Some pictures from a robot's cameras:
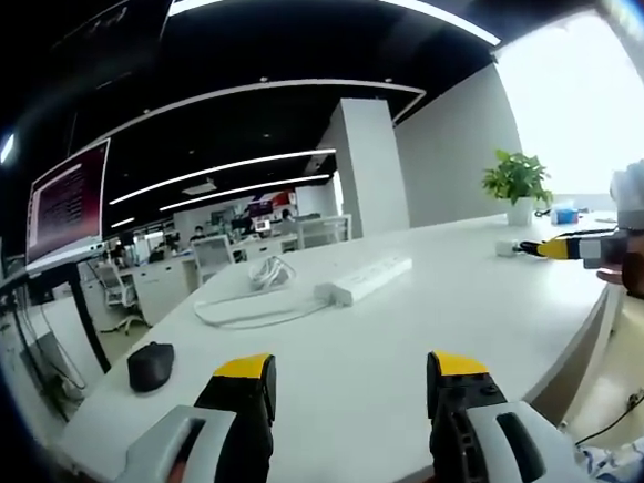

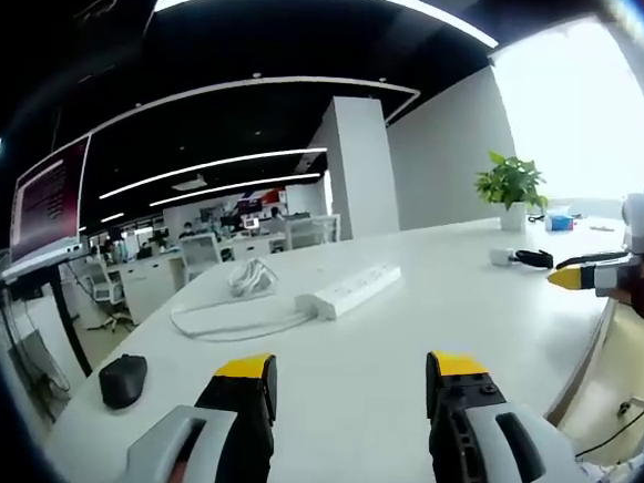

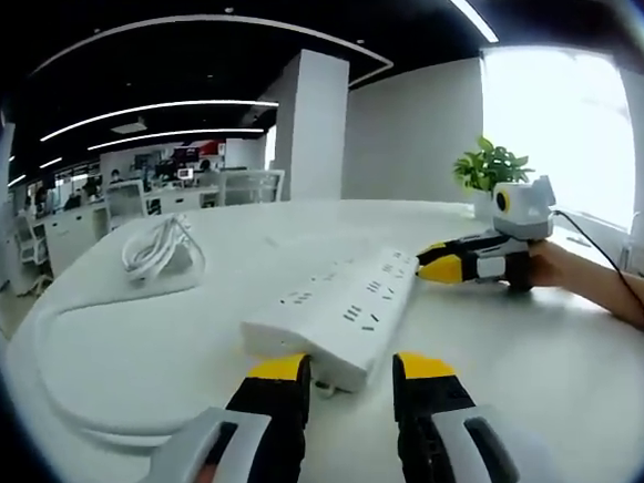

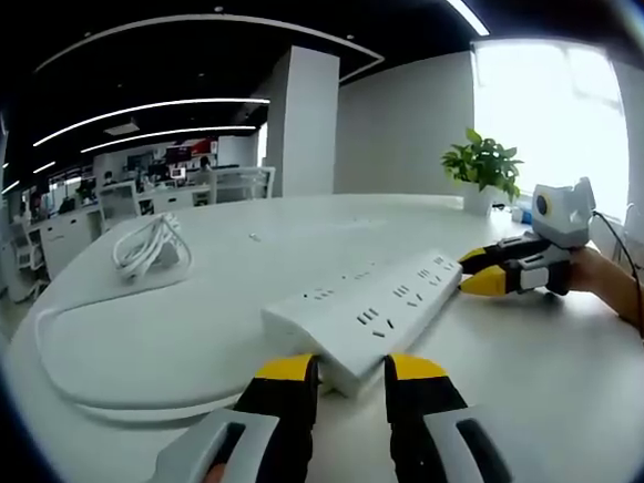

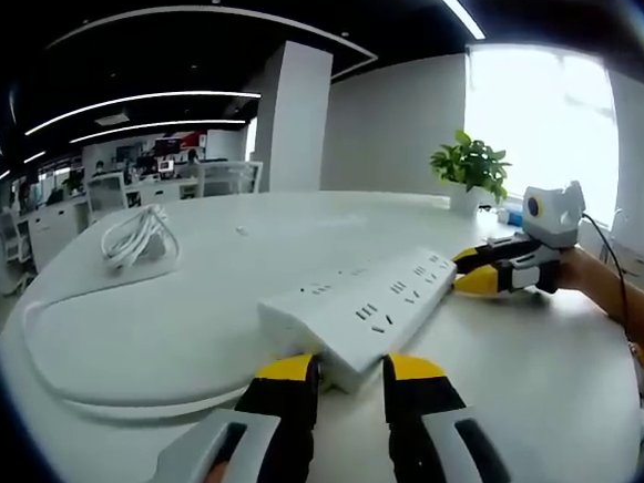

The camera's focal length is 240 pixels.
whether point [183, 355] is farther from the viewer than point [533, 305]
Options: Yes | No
No
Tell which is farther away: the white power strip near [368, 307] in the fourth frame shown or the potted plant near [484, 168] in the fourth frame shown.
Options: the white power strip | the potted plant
the potted plant
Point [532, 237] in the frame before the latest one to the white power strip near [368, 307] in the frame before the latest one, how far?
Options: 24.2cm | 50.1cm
24.2cm
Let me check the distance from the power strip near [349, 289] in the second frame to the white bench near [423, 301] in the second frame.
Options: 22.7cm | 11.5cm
11.5cm
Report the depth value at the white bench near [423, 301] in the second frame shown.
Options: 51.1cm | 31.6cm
31.6cm
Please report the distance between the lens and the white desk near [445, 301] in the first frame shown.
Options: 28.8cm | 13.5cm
28.8cm
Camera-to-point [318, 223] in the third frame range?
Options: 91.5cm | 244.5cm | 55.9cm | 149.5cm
55.9cm
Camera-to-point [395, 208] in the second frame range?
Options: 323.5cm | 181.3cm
323.5cm
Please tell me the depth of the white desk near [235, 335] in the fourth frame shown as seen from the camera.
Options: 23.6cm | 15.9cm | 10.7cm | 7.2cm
15.9cm
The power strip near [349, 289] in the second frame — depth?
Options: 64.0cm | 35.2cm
35.2cm
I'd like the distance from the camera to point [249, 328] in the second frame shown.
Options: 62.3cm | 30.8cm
30.8cm
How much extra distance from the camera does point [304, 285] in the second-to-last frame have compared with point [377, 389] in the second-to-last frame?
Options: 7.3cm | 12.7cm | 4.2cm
12.7cm
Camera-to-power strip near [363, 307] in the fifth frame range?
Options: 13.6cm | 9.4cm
13.6cm
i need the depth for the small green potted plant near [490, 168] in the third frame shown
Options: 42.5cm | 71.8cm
71.8cm
